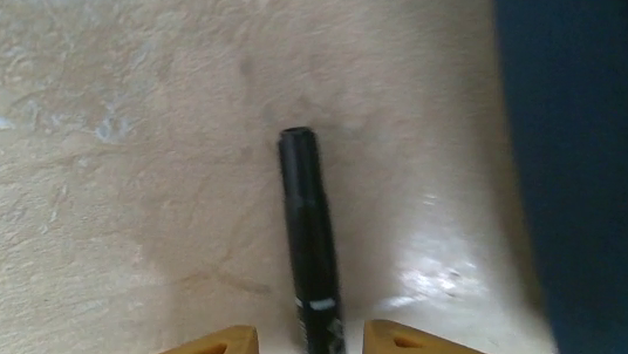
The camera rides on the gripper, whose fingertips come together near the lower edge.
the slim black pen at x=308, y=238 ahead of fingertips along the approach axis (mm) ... 6
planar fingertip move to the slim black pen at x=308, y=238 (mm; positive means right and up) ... 0, 22
